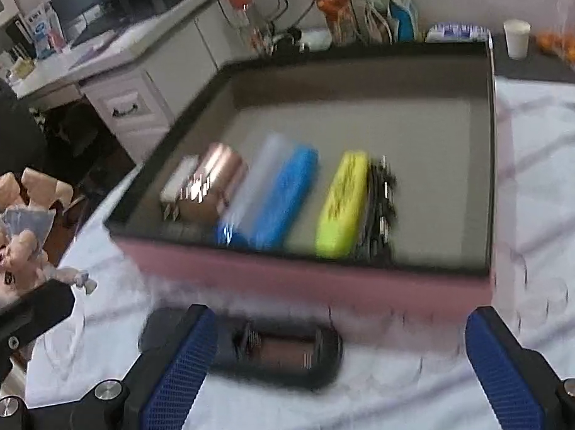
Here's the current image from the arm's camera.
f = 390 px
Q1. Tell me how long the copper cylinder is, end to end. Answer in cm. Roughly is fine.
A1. 7 centimetres

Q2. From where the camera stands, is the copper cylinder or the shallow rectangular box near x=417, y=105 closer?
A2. The copper cylinder

